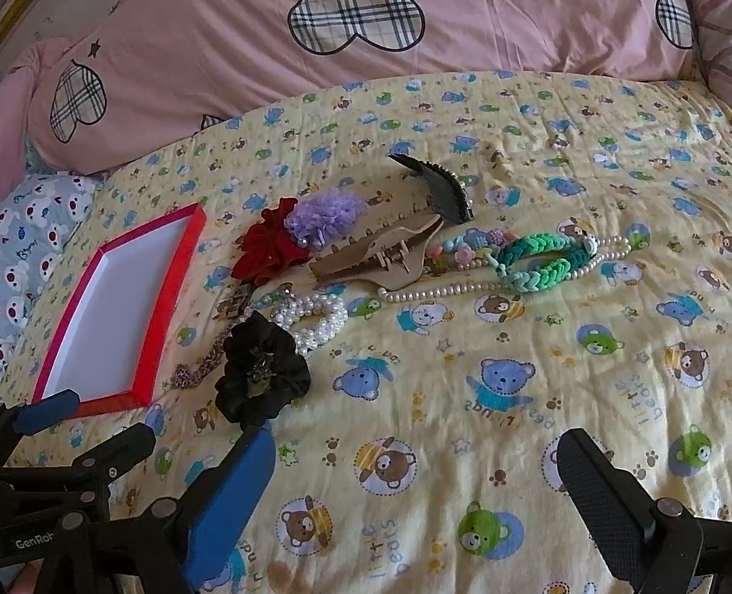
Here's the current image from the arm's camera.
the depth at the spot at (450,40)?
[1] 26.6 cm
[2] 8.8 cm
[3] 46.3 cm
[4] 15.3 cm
3

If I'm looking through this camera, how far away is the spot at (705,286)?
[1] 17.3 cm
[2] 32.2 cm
1

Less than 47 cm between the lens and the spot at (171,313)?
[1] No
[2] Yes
2

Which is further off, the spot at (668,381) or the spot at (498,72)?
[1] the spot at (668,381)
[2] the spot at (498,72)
2

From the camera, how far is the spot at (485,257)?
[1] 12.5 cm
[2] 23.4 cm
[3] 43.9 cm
2

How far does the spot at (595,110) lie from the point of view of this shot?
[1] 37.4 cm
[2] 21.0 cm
1

